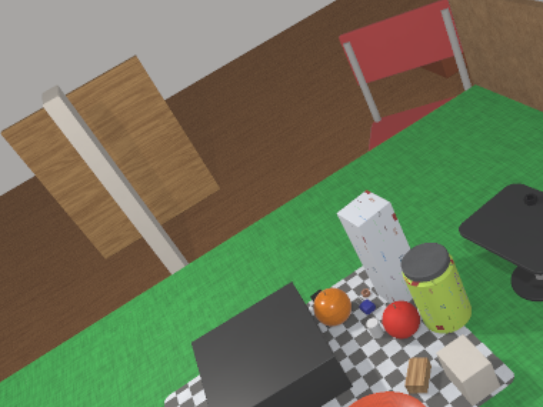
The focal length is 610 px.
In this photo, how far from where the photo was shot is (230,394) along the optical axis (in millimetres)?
1022

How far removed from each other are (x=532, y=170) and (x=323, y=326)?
0.547 metres

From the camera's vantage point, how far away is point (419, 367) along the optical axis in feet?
3.170

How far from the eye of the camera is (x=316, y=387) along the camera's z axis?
100.2cm

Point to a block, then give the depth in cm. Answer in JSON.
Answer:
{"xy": [417, 376], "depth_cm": 95.5}

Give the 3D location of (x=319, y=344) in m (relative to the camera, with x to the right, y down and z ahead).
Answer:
(0.082, 0.238, 1.017)

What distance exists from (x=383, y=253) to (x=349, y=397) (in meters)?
0.250

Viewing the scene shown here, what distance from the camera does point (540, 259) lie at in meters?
0.879

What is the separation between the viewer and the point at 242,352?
108.9 centimetres

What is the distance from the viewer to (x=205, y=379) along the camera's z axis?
107.9 centimetres

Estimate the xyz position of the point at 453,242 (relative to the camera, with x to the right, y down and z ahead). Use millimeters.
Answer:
(363, 78, 1185)

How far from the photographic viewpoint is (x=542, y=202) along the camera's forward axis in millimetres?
969

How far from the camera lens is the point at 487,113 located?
1477 mm

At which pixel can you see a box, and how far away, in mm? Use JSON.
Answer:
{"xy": [266, 370], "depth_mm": 1027}
